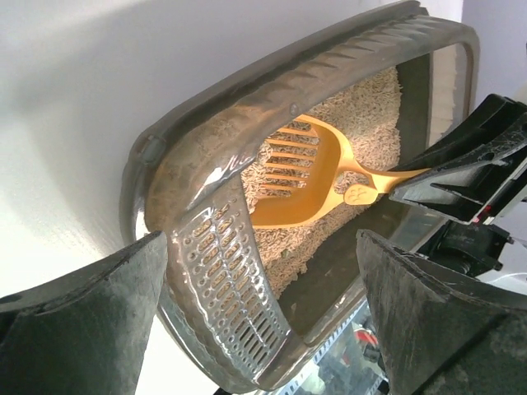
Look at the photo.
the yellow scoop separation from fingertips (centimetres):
14
